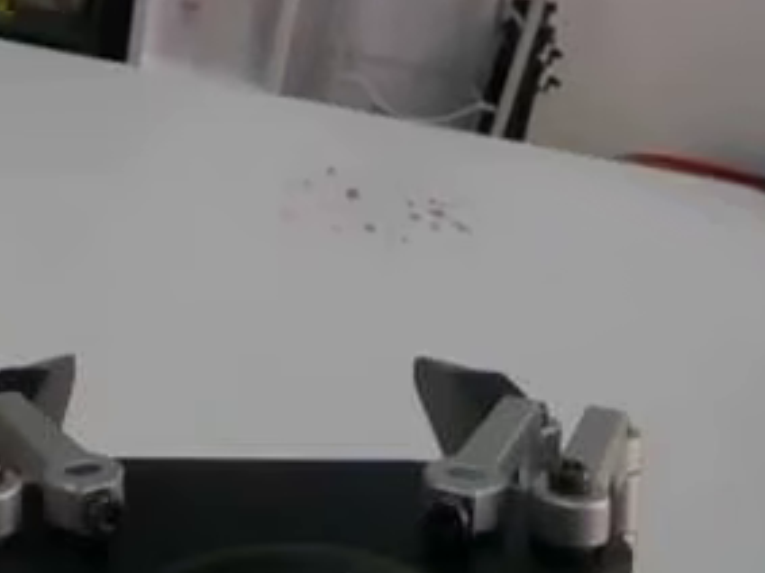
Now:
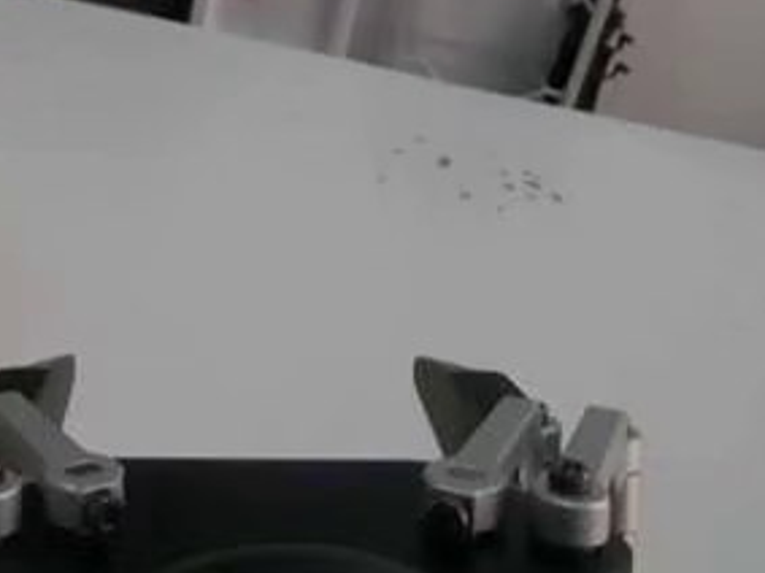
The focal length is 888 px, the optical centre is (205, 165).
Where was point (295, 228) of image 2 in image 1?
[201, 268]
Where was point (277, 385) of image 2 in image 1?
[170, 430]
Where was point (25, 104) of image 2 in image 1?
out of view
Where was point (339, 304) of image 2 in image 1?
[238, 344]
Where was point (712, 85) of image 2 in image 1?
[640, 95]
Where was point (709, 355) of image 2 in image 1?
[596, 380]
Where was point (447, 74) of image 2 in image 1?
[386, 91]
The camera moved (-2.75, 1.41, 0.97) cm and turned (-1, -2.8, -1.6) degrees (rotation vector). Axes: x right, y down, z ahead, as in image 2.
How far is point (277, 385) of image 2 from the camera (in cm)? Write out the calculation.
Match in image 1: (170, 430)
Lens distortion: small
With the camera's turn undone = (170, 430) rotated by (1, 2.8, 1.6) degrees = (206, 413)
Disparity in x = 206 - 277 = -71 px
Pixels from centre = 206 - 205 = 1 px
Depth = (focal length * move right - pixels from centre * move ahead) / disparity = (888 * (-2.75) - 1 * 0.97) / (-71) = (-2442 - 0.97) / (-71) = -2442.97 / (-71) = 34.4 cm
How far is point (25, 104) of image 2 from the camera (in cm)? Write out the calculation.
Match in image 1: out of view, so can't triangulate
Depth by eye: about 53.4 cm
